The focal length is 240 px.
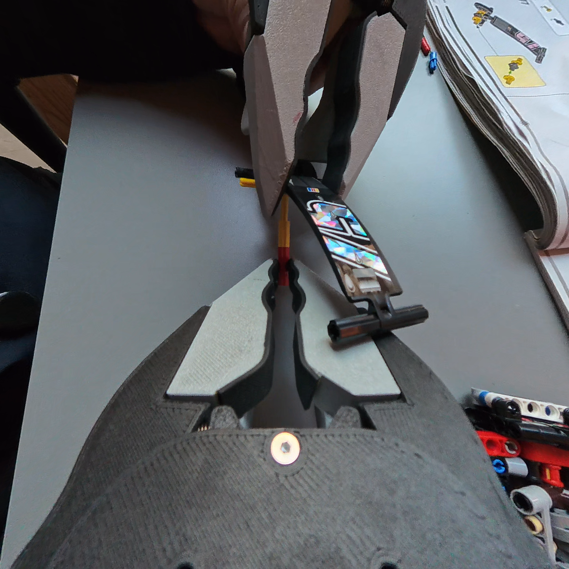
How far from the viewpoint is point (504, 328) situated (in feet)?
0.474

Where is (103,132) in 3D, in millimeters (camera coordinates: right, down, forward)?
(-151, -126, 199)

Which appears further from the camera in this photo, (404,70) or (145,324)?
(145,324)

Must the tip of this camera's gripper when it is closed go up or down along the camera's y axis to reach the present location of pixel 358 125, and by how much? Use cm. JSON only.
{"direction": "up", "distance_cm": 6.1}

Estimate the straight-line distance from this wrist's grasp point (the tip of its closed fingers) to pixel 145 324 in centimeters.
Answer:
9.8

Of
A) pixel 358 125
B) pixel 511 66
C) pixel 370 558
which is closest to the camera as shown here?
pixel 370 558

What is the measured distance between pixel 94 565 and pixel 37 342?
0.175 meters

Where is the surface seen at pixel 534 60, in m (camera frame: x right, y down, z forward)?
(0.196, -0.175, 0.187)

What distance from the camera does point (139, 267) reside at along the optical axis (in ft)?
0.542

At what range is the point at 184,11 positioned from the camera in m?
0.163

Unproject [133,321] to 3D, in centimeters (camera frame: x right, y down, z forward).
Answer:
(-9.8, 2.4, 15.5)

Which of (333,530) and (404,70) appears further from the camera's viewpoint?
(404,70)

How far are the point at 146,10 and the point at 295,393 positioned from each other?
275 millimetres

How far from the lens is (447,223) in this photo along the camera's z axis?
0.541 ft

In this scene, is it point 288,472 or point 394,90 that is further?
point 394,90

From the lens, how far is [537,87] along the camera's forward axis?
0.574ft

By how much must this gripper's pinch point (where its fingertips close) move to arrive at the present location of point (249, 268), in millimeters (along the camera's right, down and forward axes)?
(-24, 3, 9)

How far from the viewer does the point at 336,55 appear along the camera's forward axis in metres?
0.126

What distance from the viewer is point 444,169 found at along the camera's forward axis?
17.7 cm

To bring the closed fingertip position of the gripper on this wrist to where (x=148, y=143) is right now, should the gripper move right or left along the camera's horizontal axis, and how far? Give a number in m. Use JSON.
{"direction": "left", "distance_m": 0.110}

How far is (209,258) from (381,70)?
0.455 feet

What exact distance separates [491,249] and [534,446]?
11.2cm

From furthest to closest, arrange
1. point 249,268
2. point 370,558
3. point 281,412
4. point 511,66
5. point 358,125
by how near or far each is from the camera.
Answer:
point 511,66 → point 249,268 → point 281,412 → point 358,125 → point 370,558

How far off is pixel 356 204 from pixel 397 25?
0.087 m

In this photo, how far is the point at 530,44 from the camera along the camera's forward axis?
7.67 inches

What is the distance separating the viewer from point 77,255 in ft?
0.555

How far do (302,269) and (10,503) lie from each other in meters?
0.203
